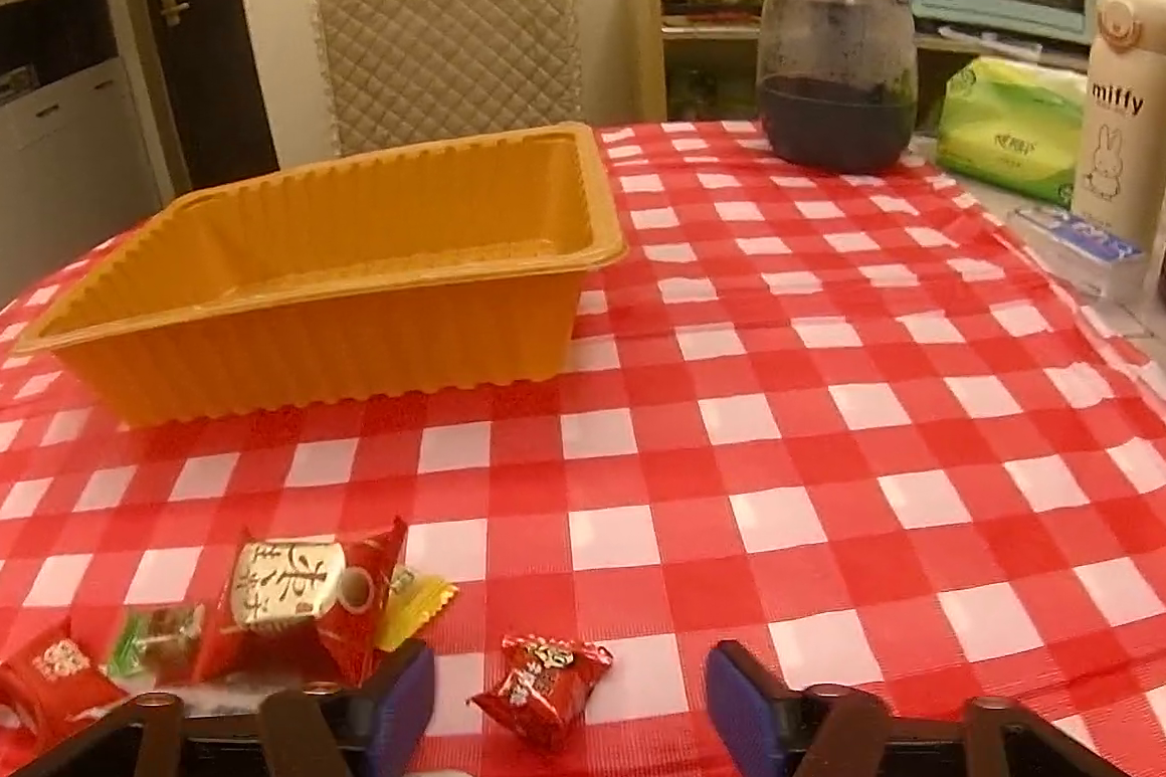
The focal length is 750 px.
Prompt: which of the red-checked cloth at [830, 430] and the red snack packet at [546, 690] does the camera see from farther away
[A] the red-checked cloth
[B] the red snack packet
Response: [A] the red-checked cloth

Prompt: How wide must the gripper open to fit around the red snack packet at [546, 690]?
[A] 0.2 in
[B] 0.4 in
[C] 0.1 in
[D] 0.9 in
Response: [D] 0.9 in

Prompt: distance camera the orange tray at [244, 317]
[A] 10.5 in
[B] 4.8 in
[C] 2.2 in
[D] 1.0 in
Response: [A] 10.5 in

